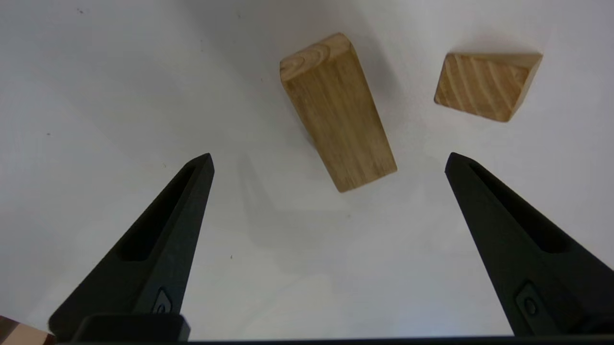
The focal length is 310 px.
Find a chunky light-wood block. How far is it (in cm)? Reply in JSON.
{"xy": [320, 71], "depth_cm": 11.1}
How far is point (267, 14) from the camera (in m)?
0.125
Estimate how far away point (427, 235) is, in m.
0.211
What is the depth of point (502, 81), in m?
0.131
